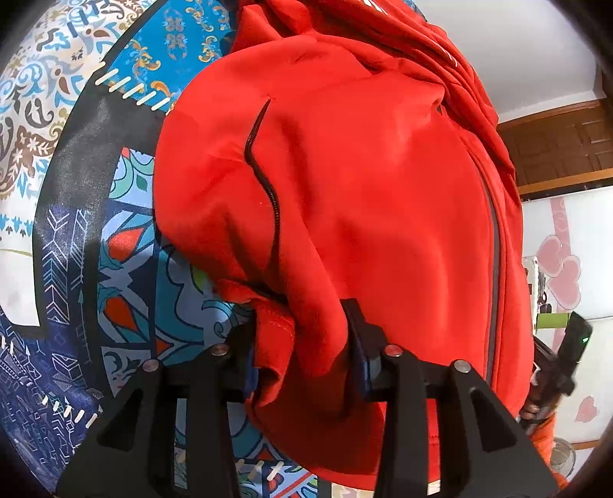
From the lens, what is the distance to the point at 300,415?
9.4 centimetres

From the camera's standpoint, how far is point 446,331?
4.52 inches

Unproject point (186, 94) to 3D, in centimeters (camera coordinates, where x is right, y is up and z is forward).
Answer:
(-6.5, 8.2, 9.4)

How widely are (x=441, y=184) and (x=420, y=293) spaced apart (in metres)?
0.078

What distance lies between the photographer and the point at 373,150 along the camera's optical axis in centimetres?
12.5

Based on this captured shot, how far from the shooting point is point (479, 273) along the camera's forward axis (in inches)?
4.90

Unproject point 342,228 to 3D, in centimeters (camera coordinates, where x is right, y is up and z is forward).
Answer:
(1.7, 0.9, 11.3)

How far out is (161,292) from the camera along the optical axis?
97mm

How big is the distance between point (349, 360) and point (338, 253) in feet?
0.167

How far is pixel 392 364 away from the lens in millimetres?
70

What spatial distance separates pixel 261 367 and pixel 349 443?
0.196 feet

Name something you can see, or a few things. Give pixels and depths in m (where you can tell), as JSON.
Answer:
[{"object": "black pocket zip", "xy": [275, 205], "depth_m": 0.100}, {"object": "patterned blue bedspread", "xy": [96, 268]}, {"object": "large red zip jacket", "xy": [345, 192], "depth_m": 0.116}, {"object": "wooden cabinet", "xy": [556, 146]}]

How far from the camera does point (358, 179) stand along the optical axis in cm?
11.9

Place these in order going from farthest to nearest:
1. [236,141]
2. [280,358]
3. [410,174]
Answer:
1. [410,174]
2. [236,141]
3. [280,358]

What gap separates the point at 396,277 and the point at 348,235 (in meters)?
0.033

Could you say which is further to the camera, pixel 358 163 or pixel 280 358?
pixel 358 163

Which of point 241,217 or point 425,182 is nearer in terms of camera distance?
point 241,217

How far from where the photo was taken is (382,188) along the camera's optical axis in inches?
4.85
